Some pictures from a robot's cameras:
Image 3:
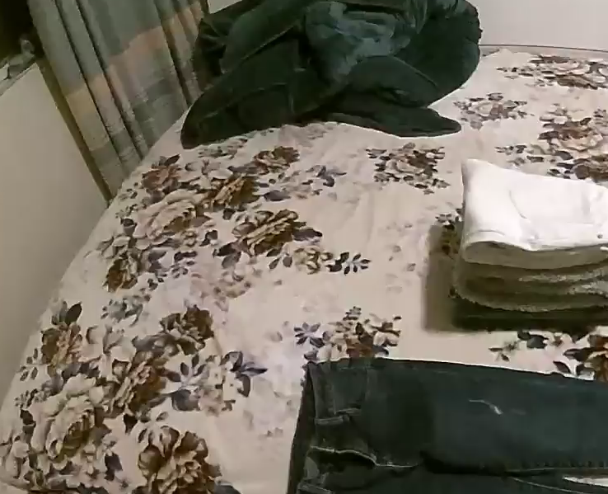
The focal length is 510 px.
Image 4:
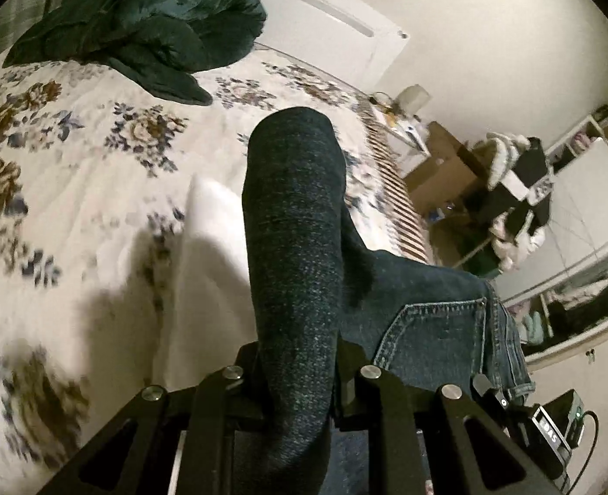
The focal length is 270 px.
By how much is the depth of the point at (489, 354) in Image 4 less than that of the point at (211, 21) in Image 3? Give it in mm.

1861 mm.

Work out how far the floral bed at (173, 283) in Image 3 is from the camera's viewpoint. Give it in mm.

About 1129 mm.

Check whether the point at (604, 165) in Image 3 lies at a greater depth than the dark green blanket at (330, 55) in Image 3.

Nope.

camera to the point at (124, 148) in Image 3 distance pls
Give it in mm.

About 1778 mm.

